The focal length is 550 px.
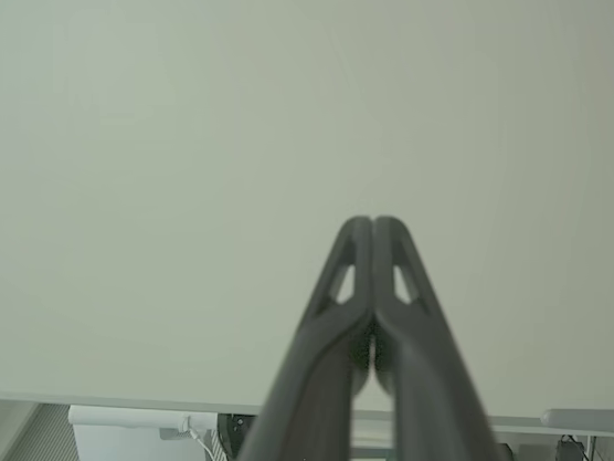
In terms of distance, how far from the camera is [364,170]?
72.7cm

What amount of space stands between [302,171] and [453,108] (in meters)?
0.22

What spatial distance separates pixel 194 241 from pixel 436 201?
1.183 ft

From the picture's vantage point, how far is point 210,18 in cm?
64.7

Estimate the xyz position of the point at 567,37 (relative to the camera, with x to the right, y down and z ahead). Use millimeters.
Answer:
(305, -228, 591)

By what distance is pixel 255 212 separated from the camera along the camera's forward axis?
0.79 metres

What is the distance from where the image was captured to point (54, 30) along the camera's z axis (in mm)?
678

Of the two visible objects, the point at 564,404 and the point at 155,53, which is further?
the point at 564,404

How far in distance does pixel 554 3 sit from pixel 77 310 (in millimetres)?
841

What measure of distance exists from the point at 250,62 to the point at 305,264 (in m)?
0.31

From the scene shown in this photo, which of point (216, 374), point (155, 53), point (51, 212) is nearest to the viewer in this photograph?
point (155, 53)

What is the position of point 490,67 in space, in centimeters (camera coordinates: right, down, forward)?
(22.3, -19.8, 62.6)

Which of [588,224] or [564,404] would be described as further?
[564,404]

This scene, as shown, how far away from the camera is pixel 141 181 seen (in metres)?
0.78

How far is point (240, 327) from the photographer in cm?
91.3

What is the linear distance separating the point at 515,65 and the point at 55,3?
1.808 ft

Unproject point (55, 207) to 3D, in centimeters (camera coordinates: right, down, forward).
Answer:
(-35.8, -3.5, 82.6)

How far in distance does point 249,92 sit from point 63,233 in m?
0.37

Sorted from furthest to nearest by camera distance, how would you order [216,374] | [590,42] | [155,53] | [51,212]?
[216,374]
[51,212]
[155,53]
[590,42]

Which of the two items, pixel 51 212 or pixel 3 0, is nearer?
pixel 3 0

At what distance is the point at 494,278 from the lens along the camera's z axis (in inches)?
31.08

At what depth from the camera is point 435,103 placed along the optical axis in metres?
0.66

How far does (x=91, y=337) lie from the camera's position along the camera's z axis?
0.97 m
